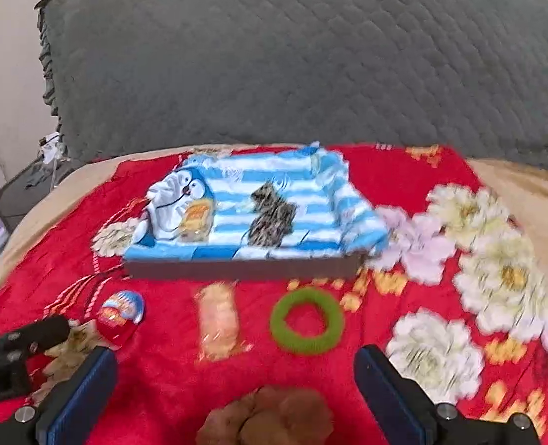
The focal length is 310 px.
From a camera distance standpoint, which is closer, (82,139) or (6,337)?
(6,337)

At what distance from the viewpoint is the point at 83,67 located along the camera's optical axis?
668 mm

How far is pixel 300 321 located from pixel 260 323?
1.70 inches

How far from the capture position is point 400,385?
0.264ft

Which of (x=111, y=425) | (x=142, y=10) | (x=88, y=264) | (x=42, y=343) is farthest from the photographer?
(x=142, y=10)

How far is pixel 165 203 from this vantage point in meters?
0.47

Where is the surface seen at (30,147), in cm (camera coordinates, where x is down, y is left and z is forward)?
(-42.0, 115.8, 110.3)

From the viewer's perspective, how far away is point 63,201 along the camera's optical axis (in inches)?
23.04

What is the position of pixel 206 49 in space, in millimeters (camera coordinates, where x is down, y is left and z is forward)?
(-435, 152, 652)

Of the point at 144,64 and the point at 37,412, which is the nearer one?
the point at 37,412

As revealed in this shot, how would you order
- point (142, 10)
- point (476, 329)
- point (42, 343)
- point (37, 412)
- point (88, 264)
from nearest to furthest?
point (37, 412)
point (42, 343)
point (476, 329)
point (88, 264)
point (142, 10)

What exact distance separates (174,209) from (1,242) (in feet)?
3.42

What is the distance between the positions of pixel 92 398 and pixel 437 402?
0.27m

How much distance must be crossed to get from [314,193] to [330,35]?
0.42 metres

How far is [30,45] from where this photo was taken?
2.738 ft

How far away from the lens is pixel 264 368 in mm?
262

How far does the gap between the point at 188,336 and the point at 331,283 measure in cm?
17.6

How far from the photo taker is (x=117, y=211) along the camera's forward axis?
19.92 inches

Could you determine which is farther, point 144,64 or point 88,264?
point 144,64

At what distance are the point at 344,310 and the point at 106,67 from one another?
83.3 centimetres

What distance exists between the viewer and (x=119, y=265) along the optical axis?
40.0 centimetres

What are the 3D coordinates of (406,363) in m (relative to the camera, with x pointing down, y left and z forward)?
(0.127, -0.129, 0.245)

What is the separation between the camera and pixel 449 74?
607 mm
